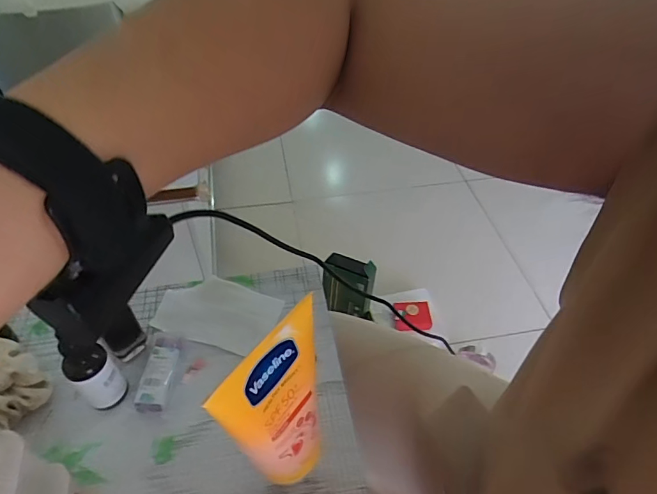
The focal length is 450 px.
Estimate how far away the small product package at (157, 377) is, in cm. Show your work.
Edge pixels: (170, 336), (146, 412)
Real size ~ 7.9 cm
Size in pixels = sqrt((170 - 146)**2 + (412 - 336)**2) = 80 px
Depth = focal length * real size / size in pixels = 450 * 7.9 / 80 = 44.4 cm
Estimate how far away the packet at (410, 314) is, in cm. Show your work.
Edge pixels: (394, 320), (432, 320)
Real size ~ 9.8 cm
Size in pixels = 432 - 394 = 38 px
Depth = focal length * real size / size in pixels = 450 * 9.8 / 38 = 116.1 cm
